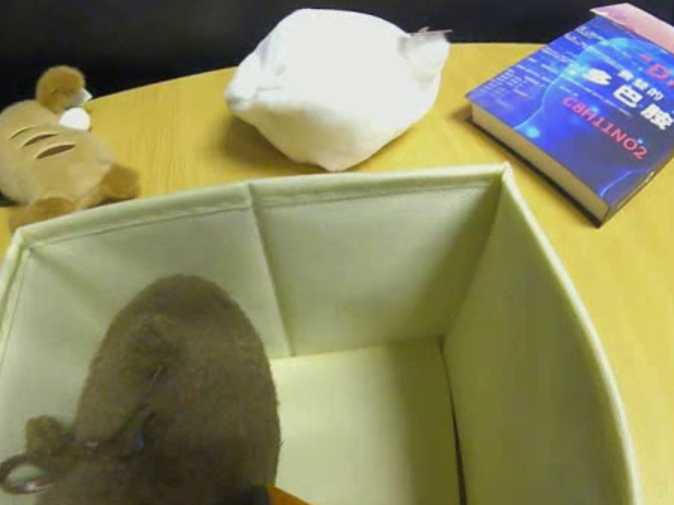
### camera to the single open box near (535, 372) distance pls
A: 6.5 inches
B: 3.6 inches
A: 6.5 inches

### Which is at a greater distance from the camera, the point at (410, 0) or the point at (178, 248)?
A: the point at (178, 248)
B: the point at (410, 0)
B: the point at (410, 0)

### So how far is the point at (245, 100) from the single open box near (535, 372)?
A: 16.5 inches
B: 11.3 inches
B: 11.3 inches

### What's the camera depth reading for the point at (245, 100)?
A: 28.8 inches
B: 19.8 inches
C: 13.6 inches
C: 13.6 inches

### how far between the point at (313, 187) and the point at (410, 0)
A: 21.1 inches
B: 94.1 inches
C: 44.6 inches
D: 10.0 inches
A: 21.1 inches

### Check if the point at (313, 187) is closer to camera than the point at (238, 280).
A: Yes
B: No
A: Yes

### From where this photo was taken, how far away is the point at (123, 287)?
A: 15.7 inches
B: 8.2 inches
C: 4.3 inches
B: 8.2 inches

